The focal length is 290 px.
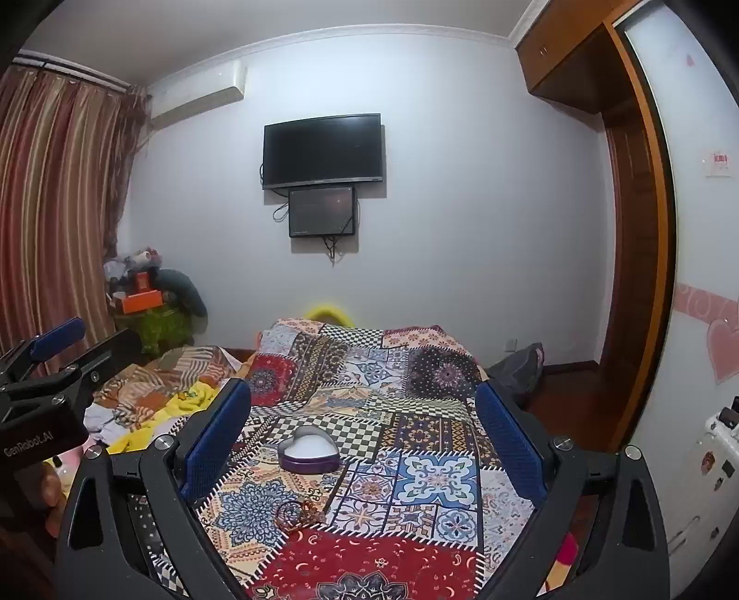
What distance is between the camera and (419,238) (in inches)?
64.07

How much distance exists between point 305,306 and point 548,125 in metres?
2.105

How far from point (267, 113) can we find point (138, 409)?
1.826 m

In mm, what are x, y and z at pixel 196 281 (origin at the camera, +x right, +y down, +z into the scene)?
(-1165, -167, 1797)

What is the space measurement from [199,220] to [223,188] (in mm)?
287

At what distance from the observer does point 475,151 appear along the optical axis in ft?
4.822

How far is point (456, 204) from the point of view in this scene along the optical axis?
5.115 feet

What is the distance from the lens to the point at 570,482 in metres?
0.050

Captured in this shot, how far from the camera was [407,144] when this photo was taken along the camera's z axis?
59.18 inches

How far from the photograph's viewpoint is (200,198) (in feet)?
5.483

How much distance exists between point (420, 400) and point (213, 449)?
73.6cm

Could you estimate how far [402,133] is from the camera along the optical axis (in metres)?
1.488

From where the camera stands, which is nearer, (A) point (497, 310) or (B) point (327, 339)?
(B) point (327, 339)

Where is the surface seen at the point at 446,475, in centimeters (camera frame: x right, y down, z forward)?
(14.0, 27.6, 38.9)

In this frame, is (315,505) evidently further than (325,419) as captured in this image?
No

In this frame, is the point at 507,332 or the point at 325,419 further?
the point at 507,332

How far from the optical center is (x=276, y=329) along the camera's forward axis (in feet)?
3.259
